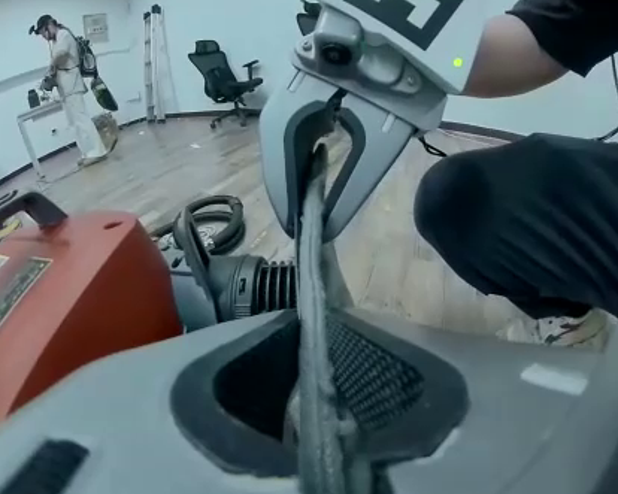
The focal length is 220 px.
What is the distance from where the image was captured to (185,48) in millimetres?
2320

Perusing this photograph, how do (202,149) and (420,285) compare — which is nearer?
(420,285)

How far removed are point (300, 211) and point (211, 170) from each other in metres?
1.402

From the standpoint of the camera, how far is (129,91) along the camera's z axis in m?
3.039

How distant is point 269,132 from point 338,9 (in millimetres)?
88

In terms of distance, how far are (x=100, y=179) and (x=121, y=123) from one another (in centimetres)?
335.3

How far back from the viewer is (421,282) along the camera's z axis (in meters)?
0.623

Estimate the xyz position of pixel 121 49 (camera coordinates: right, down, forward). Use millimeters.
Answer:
(-3644, -3561, 2460)

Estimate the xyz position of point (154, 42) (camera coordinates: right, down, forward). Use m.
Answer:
(-2.595, -3.235, 2.280)

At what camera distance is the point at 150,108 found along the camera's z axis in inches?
118.92

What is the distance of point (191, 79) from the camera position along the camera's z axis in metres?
2.668

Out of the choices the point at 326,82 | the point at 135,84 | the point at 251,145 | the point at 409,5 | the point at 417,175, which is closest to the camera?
the point at 409,5

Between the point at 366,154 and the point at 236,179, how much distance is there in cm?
119.4

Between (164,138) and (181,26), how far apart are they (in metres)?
2.020

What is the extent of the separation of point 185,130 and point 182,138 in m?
0.418

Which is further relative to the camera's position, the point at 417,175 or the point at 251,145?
the point at 251,145

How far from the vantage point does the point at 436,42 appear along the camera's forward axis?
7.9 centimetres

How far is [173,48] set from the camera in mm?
2379

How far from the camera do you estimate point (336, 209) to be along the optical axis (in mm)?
149

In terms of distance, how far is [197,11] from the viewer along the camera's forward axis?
186.2 cm

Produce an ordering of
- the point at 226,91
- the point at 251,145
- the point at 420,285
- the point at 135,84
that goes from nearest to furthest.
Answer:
1. the point at 420,285
2. the point at 251,145
3. the point at 226,91
4. the point at 135,84

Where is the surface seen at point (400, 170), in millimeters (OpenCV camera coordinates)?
(531, -423, 1184)

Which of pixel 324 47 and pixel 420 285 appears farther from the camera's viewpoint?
pixel 420 285
